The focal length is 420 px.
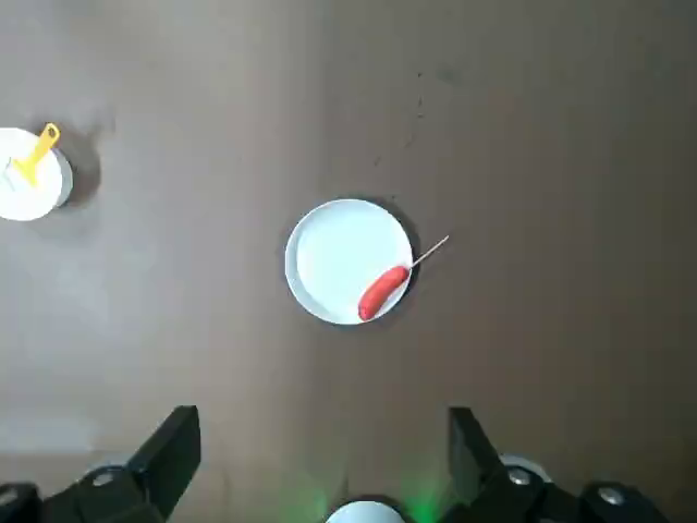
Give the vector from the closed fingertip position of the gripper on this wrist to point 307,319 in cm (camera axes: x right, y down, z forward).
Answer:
(-5.6, 3.1, 48.5)

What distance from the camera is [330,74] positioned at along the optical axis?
0.577 meters

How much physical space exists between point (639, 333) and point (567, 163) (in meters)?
0.298

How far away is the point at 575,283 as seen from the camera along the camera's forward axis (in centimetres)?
64.3

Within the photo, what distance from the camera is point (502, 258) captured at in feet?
2.075

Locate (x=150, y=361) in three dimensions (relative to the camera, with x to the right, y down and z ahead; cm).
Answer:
(-30.6, 15.0, 64.5)

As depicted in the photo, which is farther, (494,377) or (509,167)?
(494,377)

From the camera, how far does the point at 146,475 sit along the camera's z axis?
105mm

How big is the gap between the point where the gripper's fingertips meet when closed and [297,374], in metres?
0.520

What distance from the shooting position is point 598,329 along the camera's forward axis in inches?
25.93

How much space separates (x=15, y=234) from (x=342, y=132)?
49.2 centimetres

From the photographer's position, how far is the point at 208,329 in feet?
2.094

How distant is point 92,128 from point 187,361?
1.185 ft

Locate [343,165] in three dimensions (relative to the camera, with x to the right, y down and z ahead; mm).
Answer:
(-9, -140, 600)

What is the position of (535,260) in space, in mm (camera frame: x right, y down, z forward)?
(280, -4, 635)

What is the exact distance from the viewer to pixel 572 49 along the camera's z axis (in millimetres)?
580

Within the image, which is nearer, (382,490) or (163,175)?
(163,175)

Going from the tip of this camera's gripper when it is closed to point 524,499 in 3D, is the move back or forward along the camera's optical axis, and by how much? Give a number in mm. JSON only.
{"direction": "back", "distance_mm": 68}

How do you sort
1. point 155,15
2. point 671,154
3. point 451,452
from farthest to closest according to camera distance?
point 671,154 > point 155,15 > point 451,452

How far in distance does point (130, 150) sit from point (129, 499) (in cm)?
60.1

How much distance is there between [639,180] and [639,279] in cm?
15.1

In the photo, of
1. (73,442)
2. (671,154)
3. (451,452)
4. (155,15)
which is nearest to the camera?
(451,452)

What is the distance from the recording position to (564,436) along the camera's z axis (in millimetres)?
692

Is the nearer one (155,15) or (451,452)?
(451,452)

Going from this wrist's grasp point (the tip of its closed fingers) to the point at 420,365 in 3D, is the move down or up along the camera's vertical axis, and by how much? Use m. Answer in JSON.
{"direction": "down", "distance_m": 0.105}

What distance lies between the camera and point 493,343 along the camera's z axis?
2.157ft

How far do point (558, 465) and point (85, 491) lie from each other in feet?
2.588
